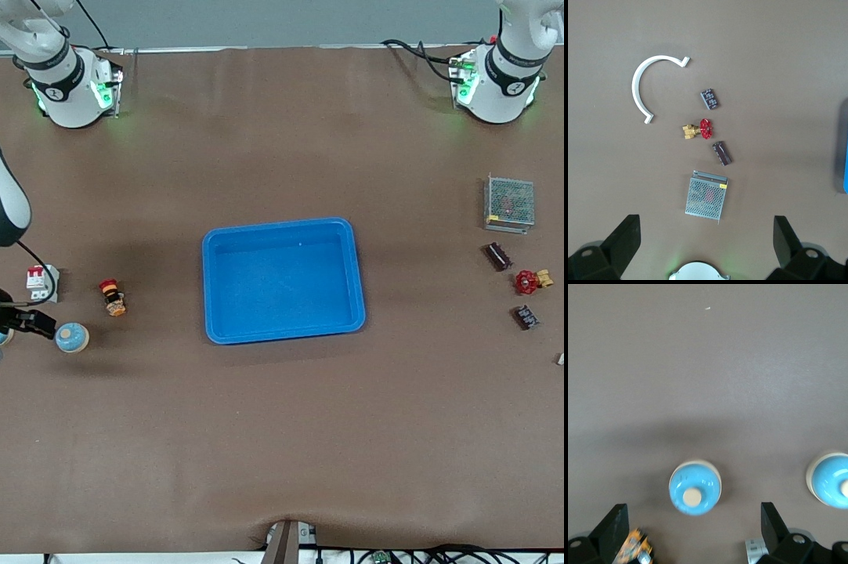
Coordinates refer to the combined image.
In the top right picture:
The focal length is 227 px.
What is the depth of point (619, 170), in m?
0.651
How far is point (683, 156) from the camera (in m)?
0.628
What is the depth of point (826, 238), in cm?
66.2
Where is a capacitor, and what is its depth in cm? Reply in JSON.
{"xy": [722, 153], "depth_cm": 59.4}
